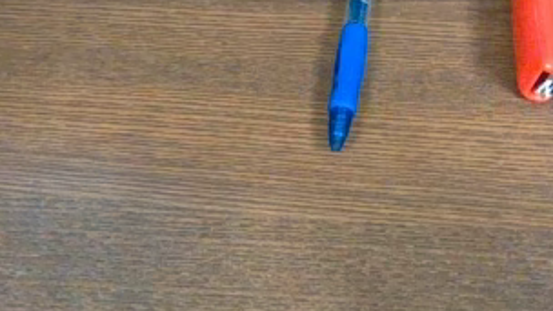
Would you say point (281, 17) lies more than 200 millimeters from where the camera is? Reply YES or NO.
YES
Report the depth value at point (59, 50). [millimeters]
253 millimeters
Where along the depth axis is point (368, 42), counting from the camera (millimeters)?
253 millimeters
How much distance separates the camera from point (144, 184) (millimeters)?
223 millimeters
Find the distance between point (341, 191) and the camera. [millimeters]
221 millimeters
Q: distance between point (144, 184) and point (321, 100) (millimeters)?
77 millimeters
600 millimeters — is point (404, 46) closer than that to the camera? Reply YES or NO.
YES
